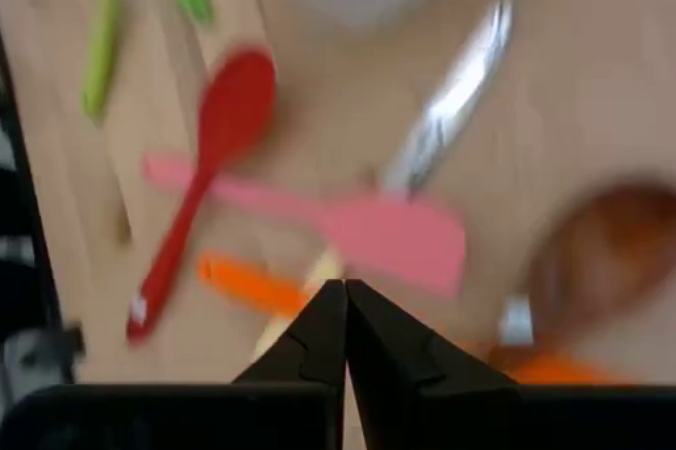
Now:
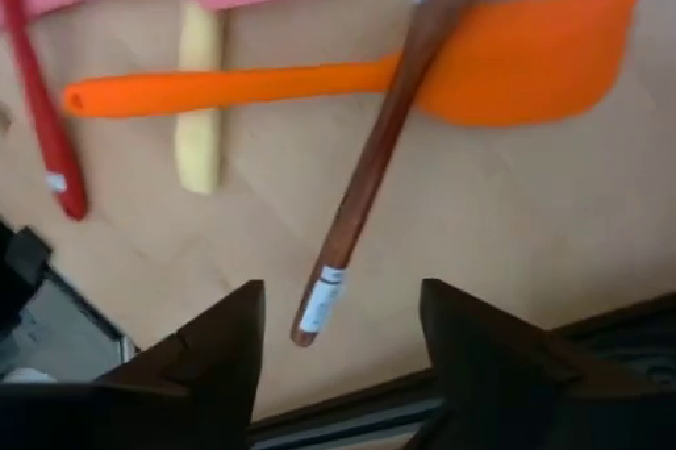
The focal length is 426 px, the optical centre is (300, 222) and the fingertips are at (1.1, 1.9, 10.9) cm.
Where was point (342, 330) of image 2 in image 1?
out of view
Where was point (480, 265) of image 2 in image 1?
out of view
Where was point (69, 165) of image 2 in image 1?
[157, 298]
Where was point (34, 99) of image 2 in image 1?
[171, 247]
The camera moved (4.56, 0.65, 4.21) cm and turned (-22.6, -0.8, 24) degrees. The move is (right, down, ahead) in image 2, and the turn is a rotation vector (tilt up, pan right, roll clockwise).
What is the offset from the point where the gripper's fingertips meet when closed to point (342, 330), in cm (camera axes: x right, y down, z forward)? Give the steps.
In image 1: out of view, so can't triangulate
Estimated depth: about 22.4 cm
Right of the camera = (x - centre x) * depth / focal length = (342 - 300) * 22.4 / 426 = 2.2 cm
Down from the camera = (y - centre y) * depth / focal length = (330 - 222) * 22.4 / 426 = 5.7 cm
Offset = (right, down, depth) - fingertips = (2.2, 5.7, 22.4) - (1.1, 1.9, 10.9) = (1.1, 3.8, 11.5) cm
Between the fingers? no
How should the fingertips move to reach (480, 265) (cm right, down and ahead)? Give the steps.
In image 1: out of view, so can't triangulate
Estimated depth: about 17.3 cm
Right of the camera = (x - centre x) * depth / focal length = (480 - 300) * 17.3 / 426 = 7.3 cm
Down from the camera = (y - centre y) * depth / focal length = (265 - 222) * 17.3 / 426 = 1.7 cm
Offset = (right, down, depth) - fingertips = (7.3, 1.7, 17.3) - (1.1, 1.9, 10.9) = (6.2, -0.2, 6.4) cm
Between the fingers? no
